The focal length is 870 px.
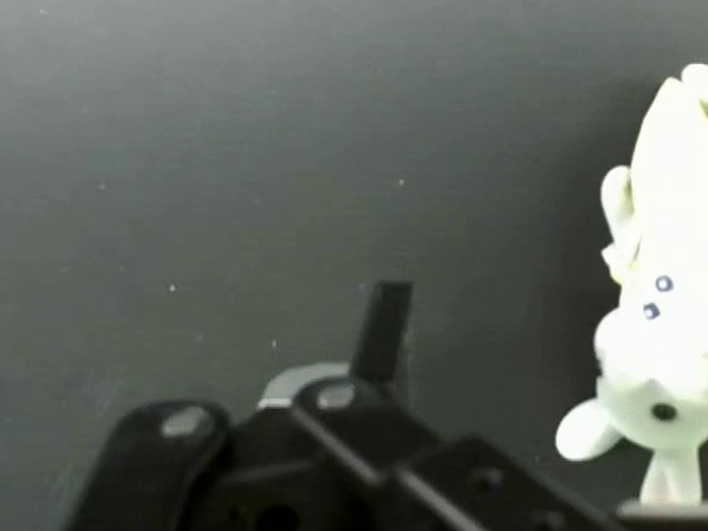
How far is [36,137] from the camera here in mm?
227

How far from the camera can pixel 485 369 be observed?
0.213 m

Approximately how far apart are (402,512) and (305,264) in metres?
0.128

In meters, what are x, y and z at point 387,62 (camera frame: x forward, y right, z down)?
(0.196, 0.008, -0.046)

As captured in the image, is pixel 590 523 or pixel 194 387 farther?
pixel 194 387

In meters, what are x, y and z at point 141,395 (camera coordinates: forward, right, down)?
(0.244, -0.055, 0.034)

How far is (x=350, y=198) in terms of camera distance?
209 mm

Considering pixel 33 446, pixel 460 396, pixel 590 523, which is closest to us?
pixel 590 523

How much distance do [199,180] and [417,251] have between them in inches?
2.21

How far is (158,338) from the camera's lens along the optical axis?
0.777 feet

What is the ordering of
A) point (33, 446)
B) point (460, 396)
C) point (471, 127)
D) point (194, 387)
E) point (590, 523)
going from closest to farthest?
point (590, 523)
point (471, 127)
point (460, 396)
point (194, 387)
point (33, 446)

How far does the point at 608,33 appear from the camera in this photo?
0.180 m

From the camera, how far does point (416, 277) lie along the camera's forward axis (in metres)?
0.211

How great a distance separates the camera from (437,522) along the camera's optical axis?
8.8 centimetres

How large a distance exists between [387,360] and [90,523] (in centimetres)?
4.7

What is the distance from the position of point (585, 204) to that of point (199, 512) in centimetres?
12.1

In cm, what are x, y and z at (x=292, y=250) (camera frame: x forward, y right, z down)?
(21.8, -1.5, -0.4)

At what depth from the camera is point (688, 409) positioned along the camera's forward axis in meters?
0.167

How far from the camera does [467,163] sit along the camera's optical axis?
0.650ft

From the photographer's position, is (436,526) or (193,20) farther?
(193,20)

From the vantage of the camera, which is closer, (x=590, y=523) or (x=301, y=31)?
(x=590, y=523)

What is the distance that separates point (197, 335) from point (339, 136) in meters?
0.066

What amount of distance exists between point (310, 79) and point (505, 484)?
13.2 cm
